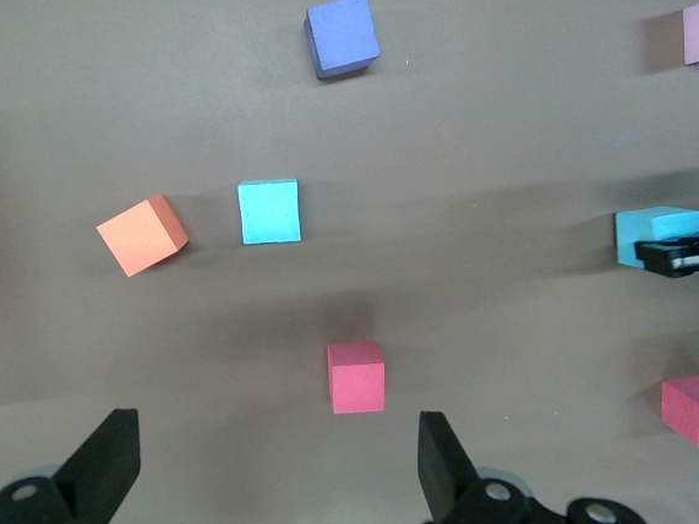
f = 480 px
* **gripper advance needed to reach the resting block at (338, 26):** 0.304 m
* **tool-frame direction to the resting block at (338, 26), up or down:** Up
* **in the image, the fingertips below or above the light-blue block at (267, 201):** Below
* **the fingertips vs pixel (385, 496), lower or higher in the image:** Higher
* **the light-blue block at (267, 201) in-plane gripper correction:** Left: 0.034 m; up: 0.076 m
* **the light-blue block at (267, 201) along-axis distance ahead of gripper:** 0.321 m
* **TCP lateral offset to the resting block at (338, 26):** Right: 0.036 m
